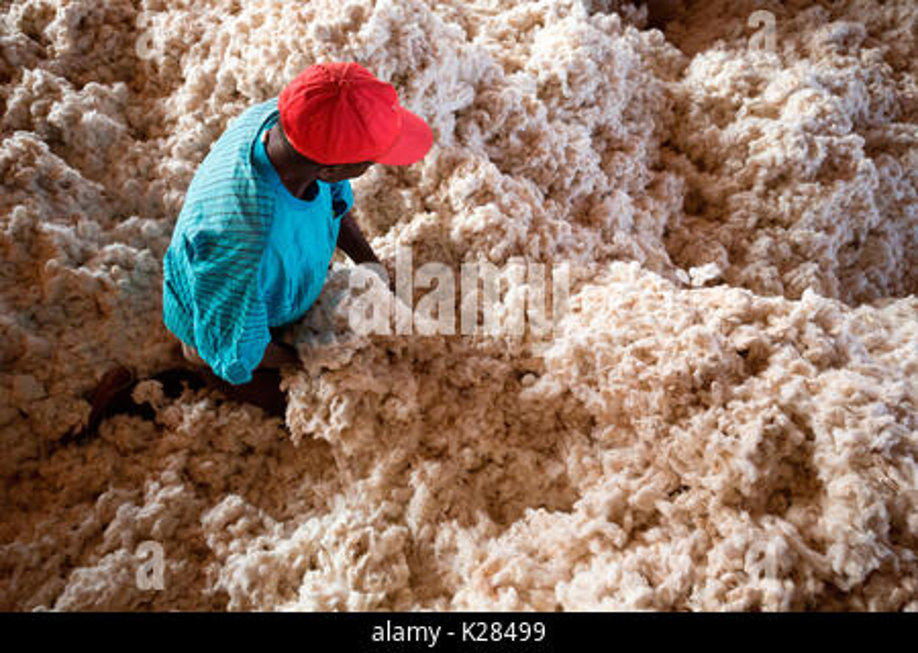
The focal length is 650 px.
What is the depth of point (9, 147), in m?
1.440
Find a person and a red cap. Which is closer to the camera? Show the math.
Person: at (274, 229), depth ≈ 116.0 cm
Red cap: at (349, 117), depth ≈ 105.1 cm
Comparison: 105.1 < 116.0
Closer: red cap
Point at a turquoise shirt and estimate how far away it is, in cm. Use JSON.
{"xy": [245, 249], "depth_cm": 112.9}
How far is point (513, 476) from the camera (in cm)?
124.0
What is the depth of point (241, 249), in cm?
112.8
